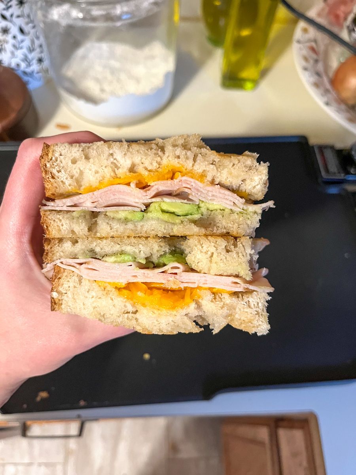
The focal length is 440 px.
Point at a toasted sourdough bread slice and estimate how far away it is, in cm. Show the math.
Position in the image: (144, 162)
Endpoints: (40, 160), (267, 166)
Size in the image = √((267 − 40)² + (166 − 160)²) = 227 px
Physical size ≈ 11.1 cm
Distance from the camera = focal length × physical size / size in the image = 440 × 11.1 / 227 = 21.5 cm
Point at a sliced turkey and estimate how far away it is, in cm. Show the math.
Position in the image: (157, 194)
Endpoints: (43, 201), (271, 201)
Size in the image = 271 − 43 = 228 px
Physical size ≈ 11.3 cm
Distance from the camera = focal length × physical size / size in the image = 440 × 11.3 / 228 = 21.8 cm
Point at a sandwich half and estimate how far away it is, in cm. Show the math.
Position in the image: (150, 190)
Endpoints: (46, 188), (264, 192)
Size in the image = √((264 − 46)² + (192 − 188)²) = 218 px
Physical size ≈ 10.9 cm
Distance from the camera = focal length × physical size / size in the image = 440 × 10.9 / 218 = 22.0 cm
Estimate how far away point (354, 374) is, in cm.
28.4
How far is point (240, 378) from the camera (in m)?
0.28
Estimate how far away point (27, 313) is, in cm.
24.9
